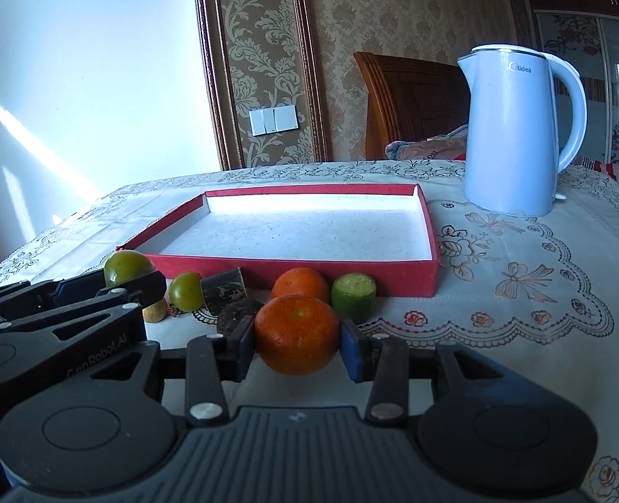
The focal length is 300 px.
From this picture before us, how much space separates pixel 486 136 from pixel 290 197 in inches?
11.38

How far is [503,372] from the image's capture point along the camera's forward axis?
65 mm

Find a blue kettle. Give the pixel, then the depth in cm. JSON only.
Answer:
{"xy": [521, 131], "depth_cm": 30.7}

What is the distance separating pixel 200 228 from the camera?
0.41 m

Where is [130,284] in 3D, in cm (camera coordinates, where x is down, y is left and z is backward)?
(1.8, 9.7, -14.8)

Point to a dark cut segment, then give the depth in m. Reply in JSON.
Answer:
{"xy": [223, 290], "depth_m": 0.229}

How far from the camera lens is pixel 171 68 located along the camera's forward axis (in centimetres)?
80.8

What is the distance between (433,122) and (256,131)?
33.72 inches

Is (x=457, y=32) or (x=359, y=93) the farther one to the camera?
(x=457, y=32)

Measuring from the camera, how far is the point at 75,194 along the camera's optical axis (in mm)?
817

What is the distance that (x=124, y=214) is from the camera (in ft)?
1.77

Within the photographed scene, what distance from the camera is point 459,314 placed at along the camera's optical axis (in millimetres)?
211

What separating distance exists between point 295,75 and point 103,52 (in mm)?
700

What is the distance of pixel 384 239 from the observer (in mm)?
323

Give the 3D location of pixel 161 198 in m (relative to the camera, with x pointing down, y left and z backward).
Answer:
(-0.112, 0.312, -0.591)

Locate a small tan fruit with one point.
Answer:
(155, 311)

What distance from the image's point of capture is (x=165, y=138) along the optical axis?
899 mm

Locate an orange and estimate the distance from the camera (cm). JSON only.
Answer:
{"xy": [296, 334], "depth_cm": 12.3}

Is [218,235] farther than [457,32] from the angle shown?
No

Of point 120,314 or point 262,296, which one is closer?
point 120,314

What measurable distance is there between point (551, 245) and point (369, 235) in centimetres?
21.7

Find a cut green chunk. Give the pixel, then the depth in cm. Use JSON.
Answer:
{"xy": [353, 297], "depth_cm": 20.6}
